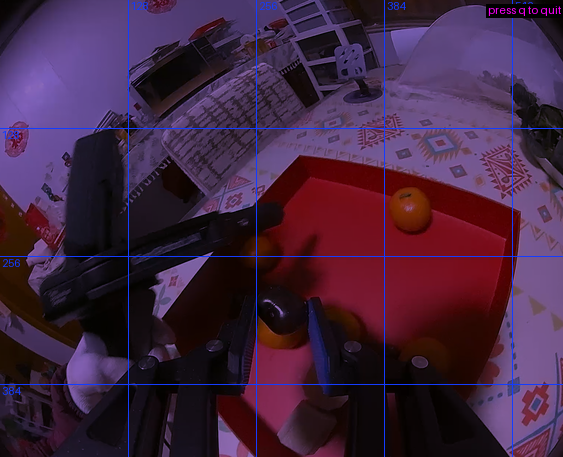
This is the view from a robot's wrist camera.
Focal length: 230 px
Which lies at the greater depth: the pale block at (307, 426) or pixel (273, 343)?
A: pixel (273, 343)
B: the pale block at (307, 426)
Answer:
A
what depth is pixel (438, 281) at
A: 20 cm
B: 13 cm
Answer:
B
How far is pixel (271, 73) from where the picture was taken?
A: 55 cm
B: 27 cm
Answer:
A
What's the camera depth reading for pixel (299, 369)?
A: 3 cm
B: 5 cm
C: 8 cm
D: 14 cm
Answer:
D
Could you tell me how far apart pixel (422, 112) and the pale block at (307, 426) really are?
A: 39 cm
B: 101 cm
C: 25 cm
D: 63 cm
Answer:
A
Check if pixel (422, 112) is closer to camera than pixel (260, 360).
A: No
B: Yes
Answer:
A
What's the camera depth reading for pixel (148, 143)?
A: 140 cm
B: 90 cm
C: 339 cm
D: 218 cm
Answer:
B
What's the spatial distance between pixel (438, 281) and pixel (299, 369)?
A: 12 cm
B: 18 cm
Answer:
A
